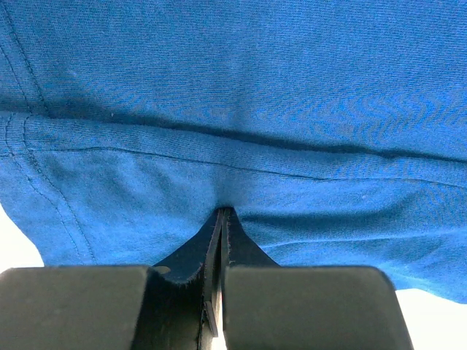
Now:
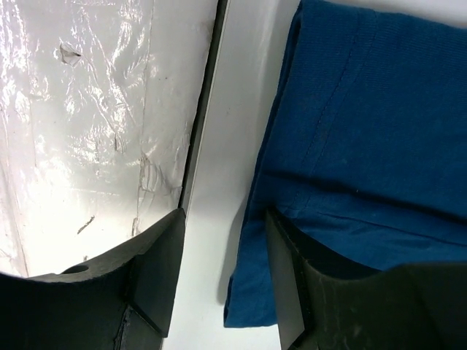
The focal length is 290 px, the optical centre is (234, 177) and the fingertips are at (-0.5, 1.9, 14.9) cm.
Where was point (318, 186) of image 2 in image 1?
[46, 112]
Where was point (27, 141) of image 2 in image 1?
out of view
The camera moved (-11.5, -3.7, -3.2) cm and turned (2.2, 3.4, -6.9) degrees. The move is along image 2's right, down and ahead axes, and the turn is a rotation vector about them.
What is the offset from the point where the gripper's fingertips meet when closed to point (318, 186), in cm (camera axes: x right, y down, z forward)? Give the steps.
Same point in image 1: (46, 112)
Lens distortion: small
Corrected for the turn = (46, 112) rotated by (-2.2, -3.4, 6.9) degrees = (32, 97)
Disparity in x = 32 - 318 = -286 px
Pixels from centre = 32 - 234 = -202 px
Depth = (focal length * move right - pixels from centre * move ahead) / disparity = (290 * (-11.5) - (-202) * (-3.2)) / (-286) = (-3335 - 646.4) / (-286) = -3981.4 / (-286) = 13.9 cm
Right of the camera = (x - centre x) * depth / focal length = (318 - 234) * 13.9 / 290 = 4.0 cm
Down from the camera = (y - centre y) * depth / focal length = (186 - 177) * 13.9 / 290 = 0.4 cm
From the fingertips = (right, down, depth) - fingertips = (4.0, 0.4, 13.9) - (-0.5, 1.9, 14.9) = (4.5, -1.5, -1.0) cm
Between the fingers? maybe
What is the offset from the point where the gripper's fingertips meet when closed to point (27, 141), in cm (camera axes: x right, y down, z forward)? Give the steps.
Same point in image 1: out of view, so can't triangulate
Depth by eye ~ 13.3 cm
Right of the camera ~ -9.7 cm
Down from the camera ~ -1.7 cm
From the fingertips = (right, down, depth) - fingertips = (-9.7, -1.7, 13.3) - (-0.5, 1.9, 14.9) = (-9.2, -3.6, -1.6) cm
Between the fingers? no
